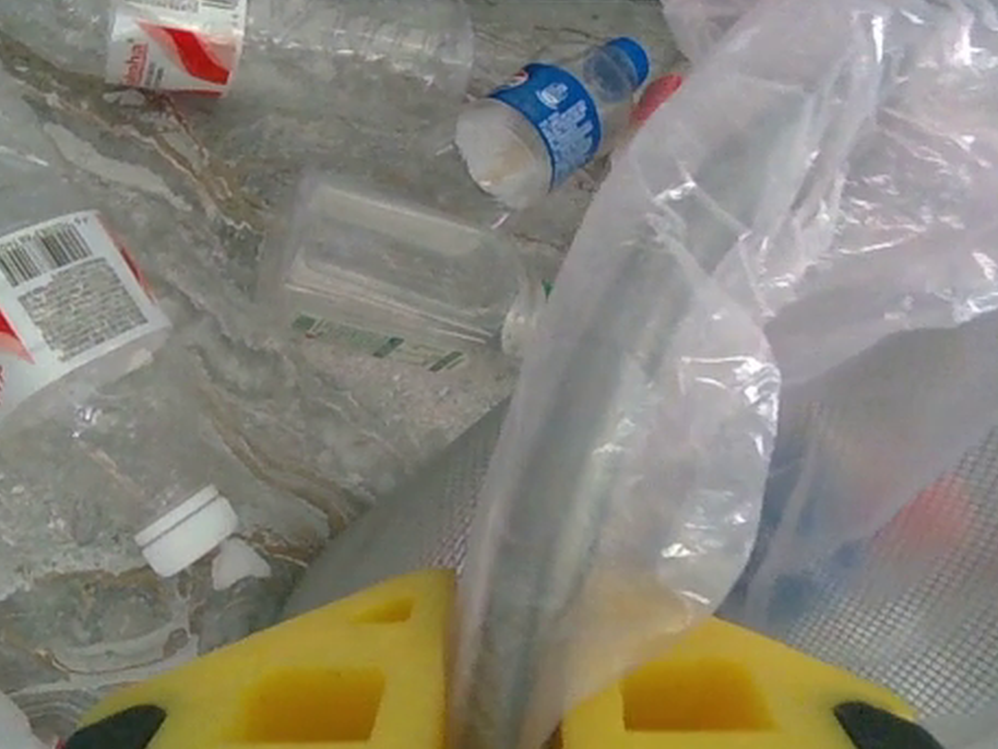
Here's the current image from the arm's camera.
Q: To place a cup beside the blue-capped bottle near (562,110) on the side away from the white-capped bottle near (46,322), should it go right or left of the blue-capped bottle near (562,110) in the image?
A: Right.
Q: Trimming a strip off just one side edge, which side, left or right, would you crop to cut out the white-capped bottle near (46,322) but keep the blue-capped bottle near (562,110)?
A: Left.
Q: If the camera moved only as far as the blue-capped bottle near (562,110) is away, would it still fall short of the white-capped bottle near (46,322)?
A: No.
